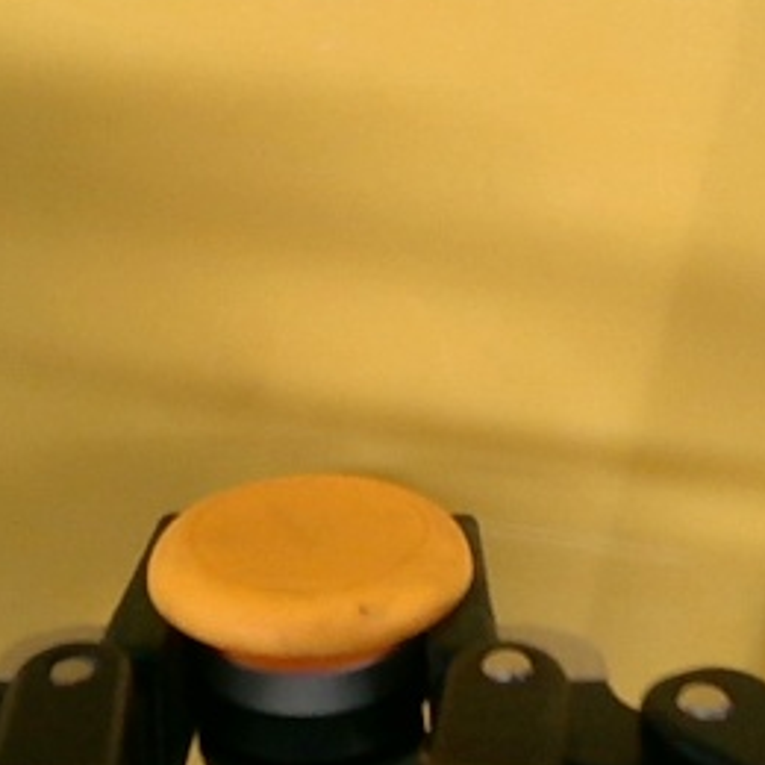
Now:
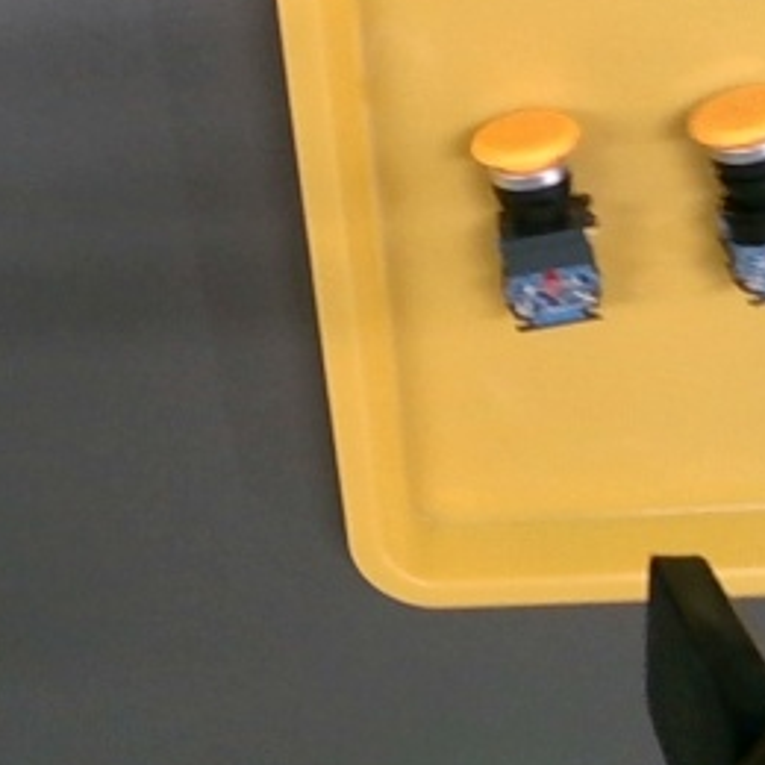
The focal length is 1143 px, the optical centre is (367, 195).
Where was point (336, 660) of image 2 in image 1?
out of view
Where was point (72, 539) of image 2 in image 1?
out of view
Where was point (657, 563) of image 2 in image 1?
on the gripper
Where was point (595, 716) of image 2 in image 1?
out of view
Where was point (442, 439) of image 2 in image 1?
out of view
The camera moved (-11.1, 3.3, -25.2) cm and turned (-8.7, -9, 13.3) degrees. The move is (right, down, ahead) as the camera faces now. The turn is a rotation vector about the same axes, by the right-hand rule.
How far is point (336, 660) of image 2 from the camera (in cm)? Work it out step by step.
Match in image 1: out of view, so can't triangulate
Depth by eye ≈ 55.2 cm
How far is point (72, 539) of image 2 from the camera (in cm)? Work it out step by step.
Match in image 1: out of view, so can't triangulate
Depth by eye ≈ 53.4 cm
